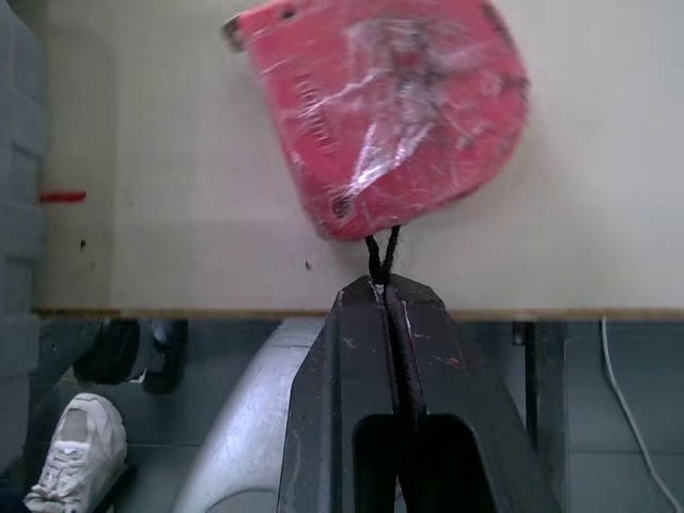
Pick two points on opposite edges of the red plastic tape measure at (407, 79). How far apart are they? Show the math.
Actual span ≈ 5.7 cm
Edges: (278, 138), (509, 34)
Span in the image = sqrt((509 - 278)^2 + (138 - 34)^2) = 253 px
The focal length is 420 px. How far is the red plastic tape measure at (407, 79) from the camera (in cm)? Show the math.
Distance = focal length * actual span / span in the image = 420 * 5.7 / 253 = 9.5 cm
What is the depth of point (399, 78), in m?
0.093
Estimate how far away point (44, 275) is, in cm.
10.1
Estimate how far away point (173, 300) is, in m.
0.101
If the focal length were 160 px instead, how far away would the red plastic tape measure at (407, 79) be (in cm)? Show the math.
Distance = focal length * actual span / span in the image = 160 * 5.7 / 253 = 3.6 cm
